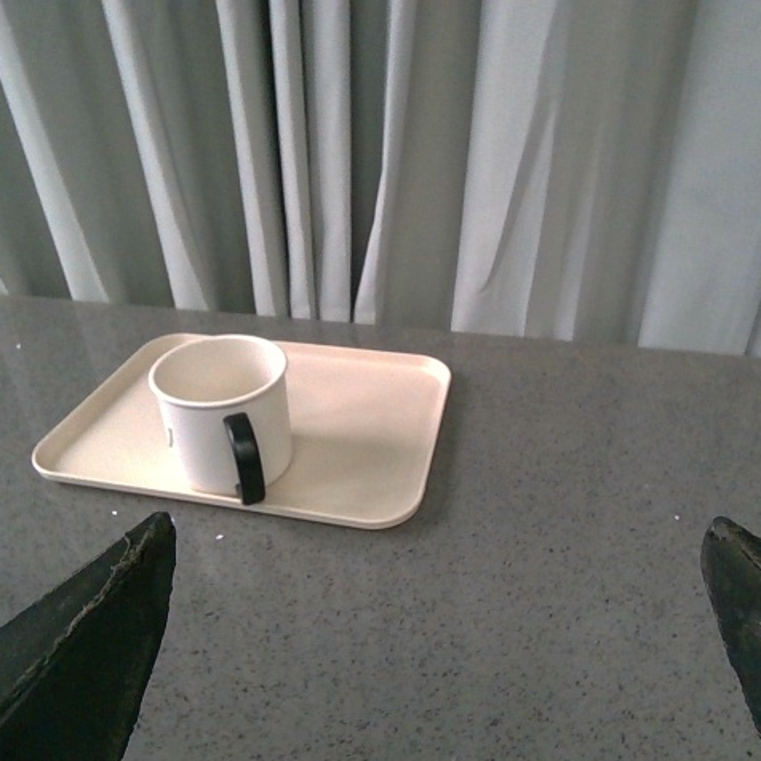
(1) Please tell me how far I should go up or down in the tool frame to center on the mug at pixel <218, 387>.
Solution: 175 millimeters down.
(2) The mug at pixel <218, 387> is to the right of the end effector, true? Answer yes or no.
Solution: no
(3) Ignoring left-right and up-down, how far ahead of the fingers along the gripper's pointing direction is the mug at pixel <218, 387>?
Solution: Approx. 352 millimeters.
